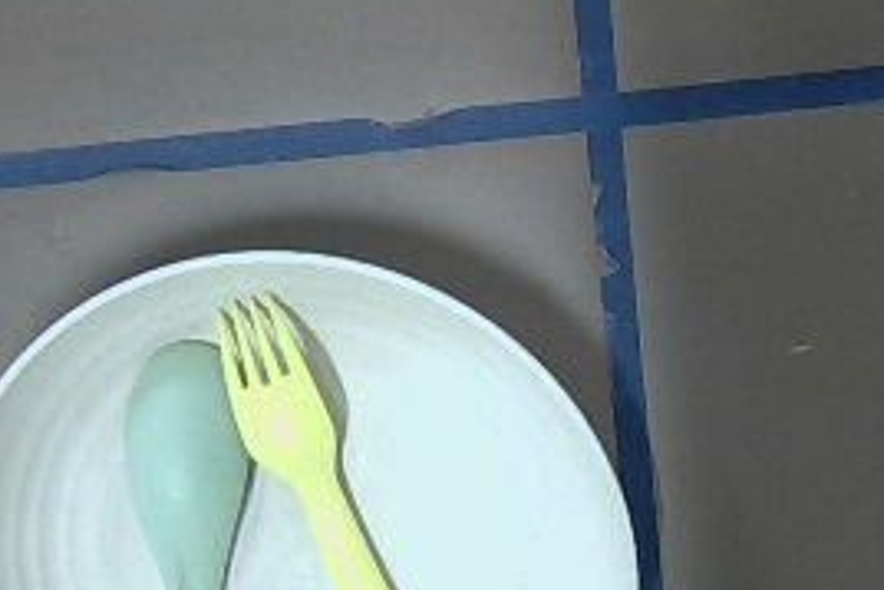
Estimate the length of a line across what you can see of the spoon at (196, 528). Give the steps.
Physical size: about 2.8 cm
Endpoints: (146, 540), (243, 519)
Size in pixels = sqrt((243 - 146)^2 + (540 - 519)^2) = 99 px
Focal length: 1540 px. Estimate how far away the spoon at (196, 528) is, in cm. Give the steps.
Depth = focal length * physical size / size in pixels = 1540 * 2.8 / 99 = 43.6 cm
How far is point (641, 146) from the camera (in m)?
0.431
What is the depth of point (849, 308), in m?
0.443
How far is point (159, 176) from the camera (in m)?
0.435
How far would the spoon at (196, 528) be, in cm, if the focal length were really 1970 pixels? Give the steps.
Depth = focal length * physical size / size in pixels = 1970 * 2.8 / 99 = 55.7 cm
